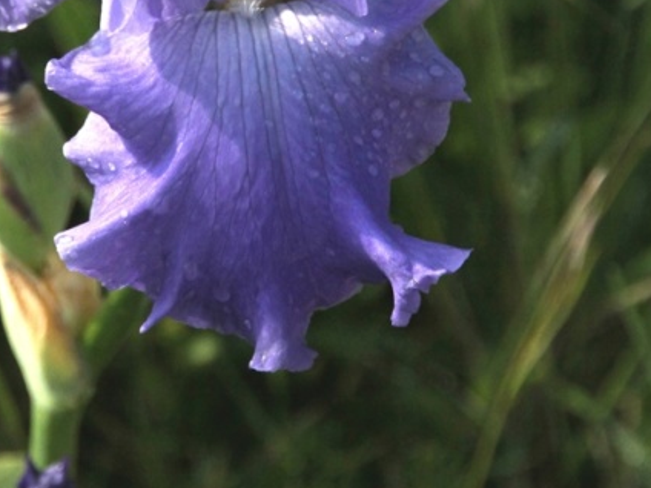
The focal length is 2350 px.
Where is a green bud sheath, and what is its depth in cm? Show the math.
Location: (19, 171)
Opposite edges: (8, 57), (29, 267)
Apparent size = sqrt((29 - 8)**2 + (267 - 57)**2) = 211 px
True size ~ 3.5 cm
Distance from the camera = focal length * true size / apparent size = 2350 * 3.5 / 211 = 39.0 cm
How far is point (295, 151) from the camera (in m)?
0.344
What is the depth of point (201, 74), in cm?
35.2
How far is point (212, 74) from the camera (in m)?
0.352
